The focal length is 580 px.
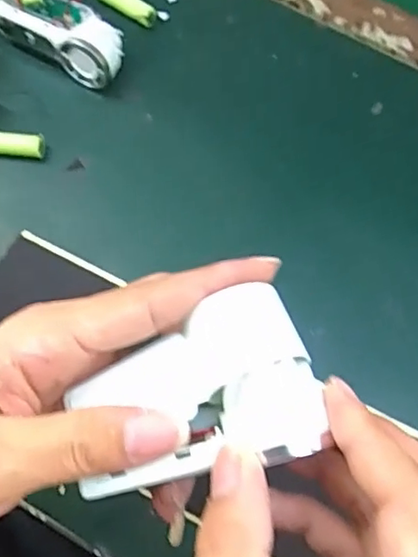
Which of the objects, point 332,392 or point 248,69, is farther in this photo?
point 248,69

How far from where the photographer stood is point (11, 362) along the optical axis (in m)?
0.199

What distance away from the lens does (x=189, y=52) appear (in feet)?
1.472

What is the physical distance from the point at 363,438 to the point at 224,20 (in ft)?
1.211

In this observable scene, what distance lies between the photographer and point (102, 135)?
42.4cm

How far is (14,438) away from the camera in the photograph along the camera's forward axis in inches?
7.46

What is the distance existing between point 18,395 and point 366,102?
0.340 m

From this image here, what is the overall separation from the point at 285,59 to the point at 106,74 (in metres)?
0.138

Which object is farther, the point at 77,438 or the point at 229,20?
the point at 229,20

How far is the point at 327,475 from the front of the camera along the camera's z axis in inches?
8.36

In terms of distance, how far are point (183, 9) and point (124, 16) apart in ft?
0.158

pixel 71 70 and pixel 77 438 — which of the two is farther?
pixel 71 70

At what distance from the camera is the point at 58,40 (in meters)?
0.416

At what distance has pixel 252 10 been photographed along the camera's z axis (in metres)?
0.450

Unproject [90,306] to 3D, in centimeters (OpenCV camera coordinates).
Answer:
(-4.2, 1.0, 20.5)

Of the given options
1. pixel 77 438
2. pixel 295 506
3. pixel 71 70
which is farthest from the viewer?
pixel 71 70

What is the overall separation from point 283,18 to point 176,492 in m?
0.375

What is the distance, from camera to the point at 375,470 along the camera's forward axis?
0.554ft

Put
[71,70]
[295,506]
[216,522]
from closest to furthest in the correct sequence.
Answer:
[216,522], [295,506], [71,70]

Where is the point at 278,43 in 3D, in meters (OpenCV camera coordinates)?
(0.055, -0.183, 0.445)

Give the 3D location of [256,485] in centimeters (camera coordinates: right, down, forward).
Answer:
(1.4, 6.2, 17.6)

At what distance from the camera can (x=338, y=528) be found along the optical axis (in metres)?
0.210

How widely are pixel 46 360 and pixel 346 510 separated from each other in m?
0.120
